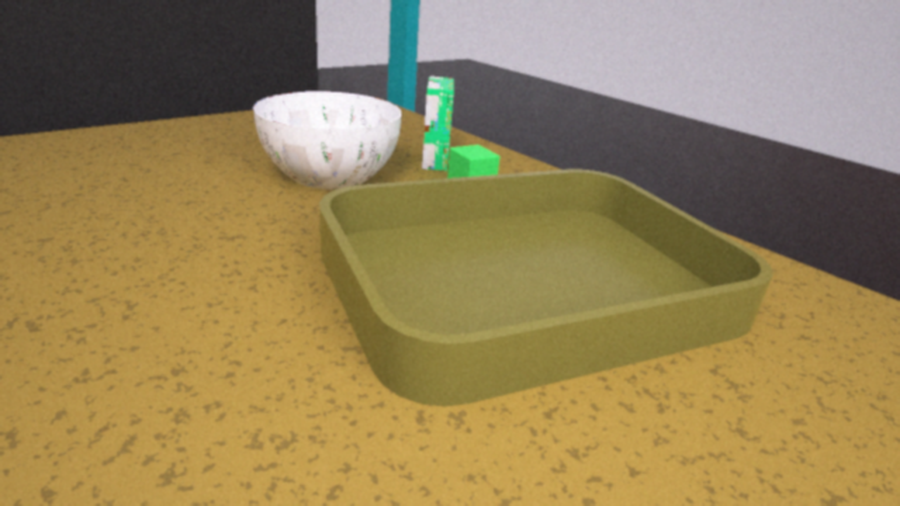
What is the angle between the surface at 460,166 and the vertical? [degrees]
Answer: 0
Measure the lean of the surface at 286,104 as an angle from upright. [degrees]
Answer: 3
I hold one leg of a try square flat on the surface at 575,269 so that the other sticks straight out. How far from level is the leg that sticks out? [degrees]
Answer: 90
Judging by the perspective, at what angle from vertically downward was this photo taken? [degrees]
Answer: 62
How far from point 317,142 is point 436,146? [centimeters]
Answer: 16.9
